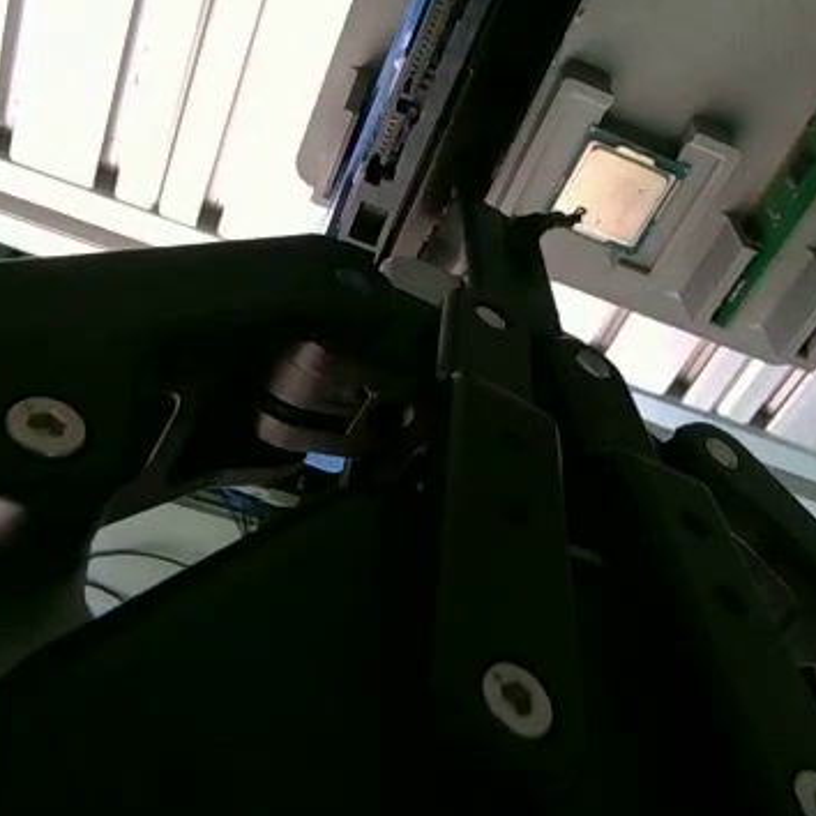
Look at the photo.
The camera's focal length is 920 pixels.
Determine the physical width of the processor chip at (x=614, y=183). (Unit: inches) About 1.3 inches.
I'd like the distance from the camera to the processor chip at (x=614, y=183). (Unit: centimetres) About 30.5 centimetres.
